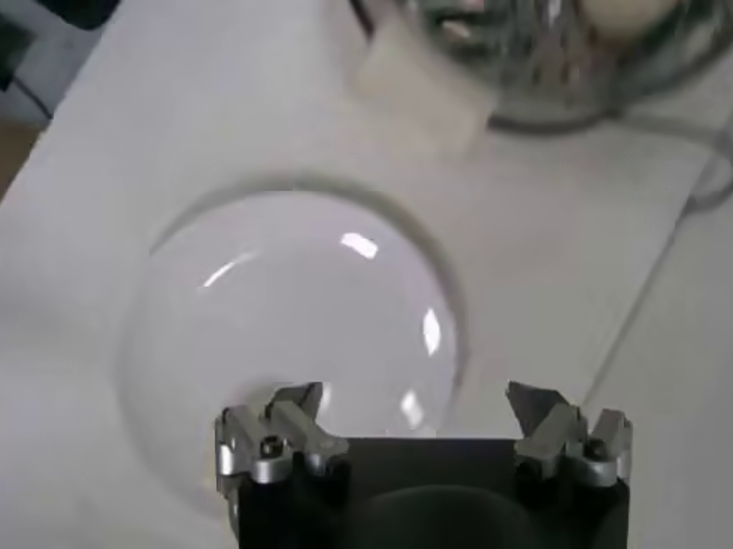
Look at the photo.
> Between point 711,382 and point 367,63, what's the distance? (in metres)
0.543 metres
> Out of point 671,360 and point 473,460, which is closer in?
Point 473,460
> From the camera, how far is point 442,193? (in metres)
0.490 metres
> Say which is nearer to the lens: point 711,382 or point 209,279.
Point 209,279
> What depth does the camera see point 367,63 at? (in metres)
0.289 metres
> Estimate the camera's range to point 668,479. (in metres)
0.549 metres
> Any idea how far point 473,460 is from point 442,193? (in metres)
0.370 metres
